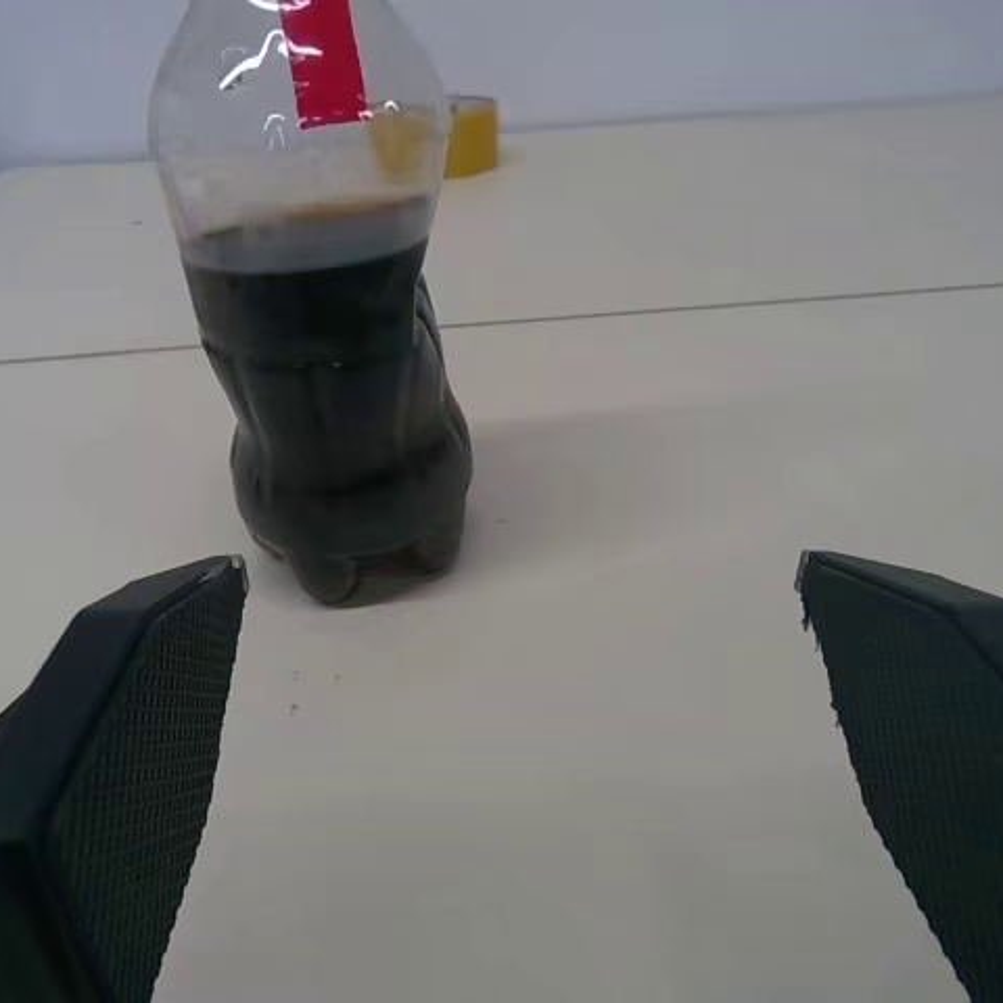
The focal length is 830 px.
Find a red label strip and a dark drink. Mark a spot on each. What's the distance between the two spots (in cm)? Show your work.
Red label strip: pixel (324, 59), depth ≈ 15.1 cm
Dark drink: pixel (339, 398), depth ≈ 16.9 cm
Gap across the image ≈ 6.1 cm
Depth gap = 16.9 - 15.1 = 1.8 cm
Straight-line distance = √(gap across the image² + depth gap²) = √(6.1² + 1.8²) = 6.4 cm
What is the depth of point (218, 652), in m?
0.091
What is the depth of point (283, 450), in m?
0.177
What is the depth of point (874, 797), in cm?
8.5
